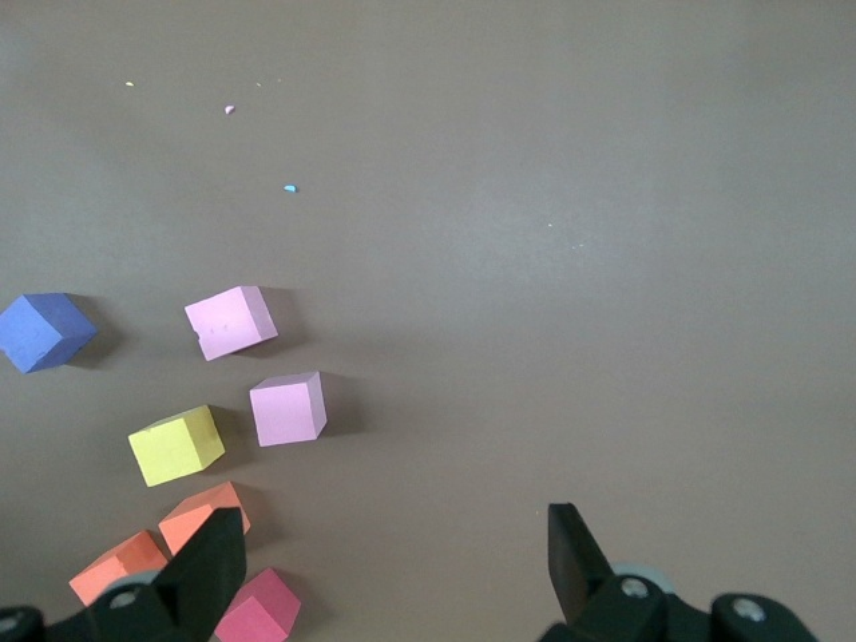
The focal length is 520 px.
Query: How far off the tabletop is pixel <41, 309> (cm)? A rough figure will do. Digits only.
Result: 5
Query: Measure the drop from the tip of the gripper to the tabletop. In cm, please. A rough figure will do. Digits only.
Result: 42
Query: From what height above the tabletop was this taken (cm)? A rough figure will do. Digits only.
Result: 58
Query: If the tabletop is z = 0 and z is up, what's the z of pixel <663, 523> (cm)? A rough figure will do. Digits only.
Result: 0
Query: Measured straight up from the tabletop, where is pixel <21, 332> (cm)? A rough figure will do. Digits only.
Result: 6
